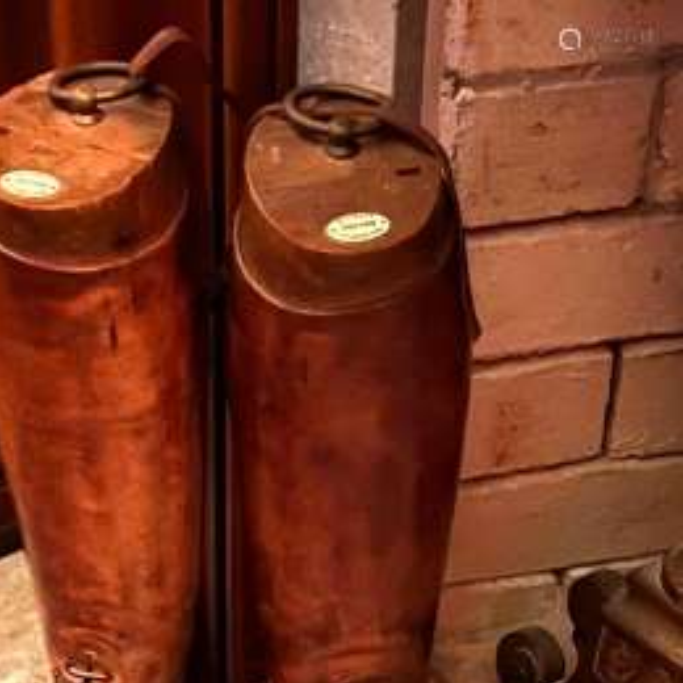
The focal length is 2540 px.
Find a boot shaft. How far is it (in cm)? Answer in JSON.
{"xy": [95, 376], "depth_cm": 134.2}
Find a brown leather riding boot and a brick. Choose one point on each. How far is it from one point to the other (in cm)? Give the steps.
Brown leather riding boot: at (358, 592), depth ≈ 137.6 cm
Brick: at (552, 148), depth ≈ 137.6 cm
Offset across the image ≈ 26.3 cm
Depth offset = 137.6 − 137.6 = 0.0 cm
Distance = √(offset across the image² + depth offset²) = √(26.3² + 0.0²) = 26.3 cm
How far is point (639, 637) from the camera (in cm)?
136.5
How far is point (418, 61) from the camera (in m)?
1.375
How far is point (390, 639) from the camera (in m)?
1.398
